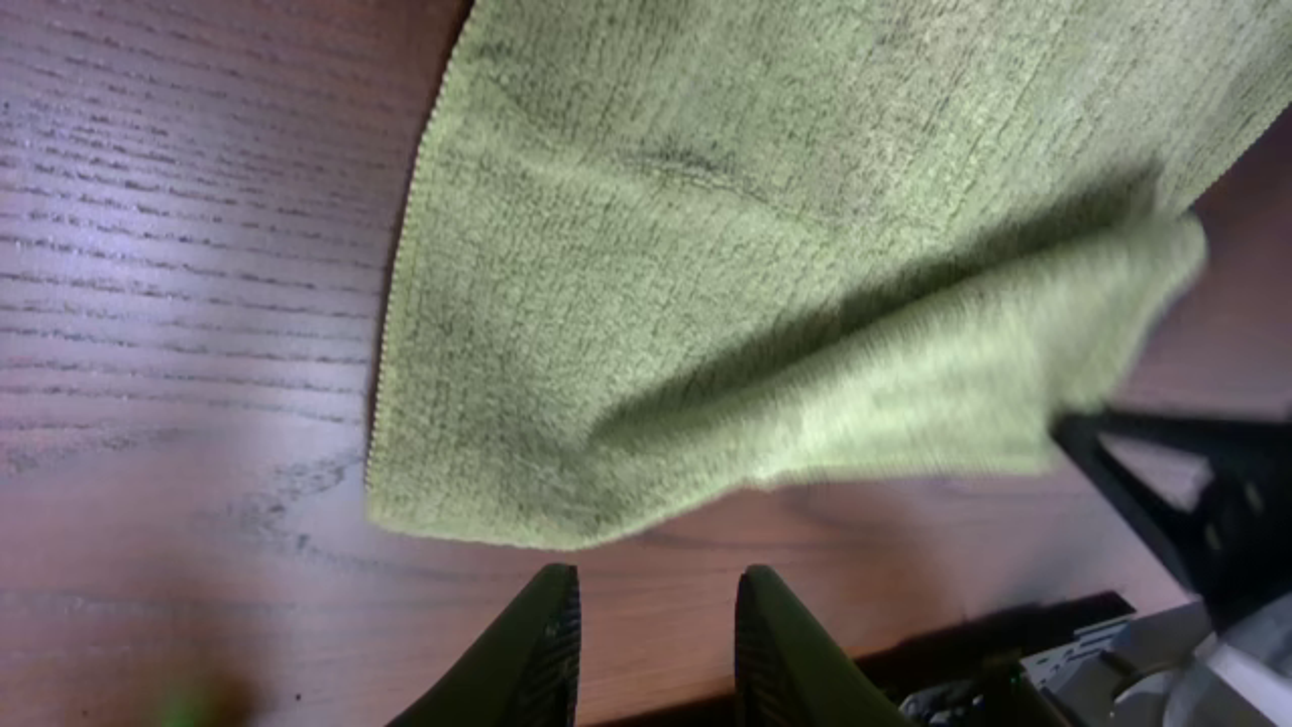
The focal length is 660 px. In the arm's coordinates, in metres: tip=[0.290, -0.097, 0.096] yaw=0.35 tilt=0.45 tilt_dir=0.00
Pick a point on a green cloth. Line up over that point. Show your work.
Green cloth: pixel (800, 243)
Spot straight below the gripper: (482, 279)
Offset right in the picture ≈ 0.102 m
Offset up in the picture ≈ -0.006 m (measured parallel to the ground, though from here the point appears above the landing spot)
Picture right, in the arm's axes = (cos(yaw), sin(yaw)) = (cos(0.35), sin(0.35)) = (0.939, 0.343)
Picture up, in the arm's axes = (-sin(yaw), cos(yaw)) = (-0.343, 0.939)
Move = offset right · picture right + offset up · picture up = 0.102 · (0.939, 0.343) + (-0.006) · (-0.343, 0.939) = (0.098, 0.029) m
Goal = tip + move = (0.290, -0.097) + (0.098, 0.029) = (0.388, -0.068) m
Length of the move = √(0.098² + 0.029²) = 0.102 m
Already lined up (within 0.02 m)? 0.102 ≥ 0.02, so no
